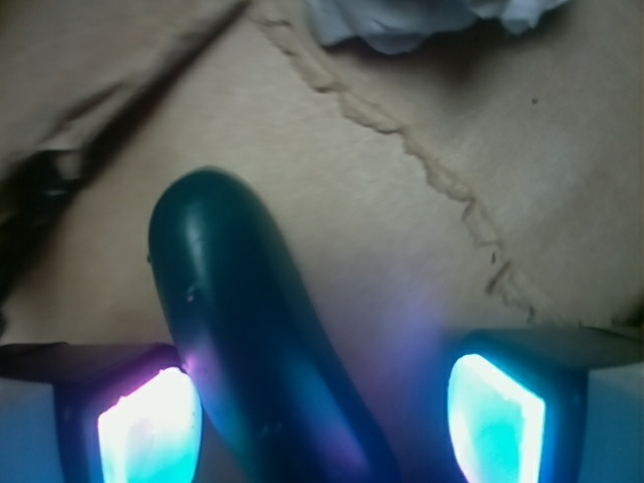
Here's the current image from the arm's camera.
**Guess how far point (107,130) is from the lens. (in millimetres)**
66mm

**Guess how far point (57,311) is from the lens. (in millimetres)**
72mm

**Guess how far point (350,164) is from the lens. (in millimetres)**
68mm

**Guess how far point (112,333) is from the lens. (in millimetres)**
71mm

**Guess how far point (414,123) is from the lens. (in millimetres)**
67mm

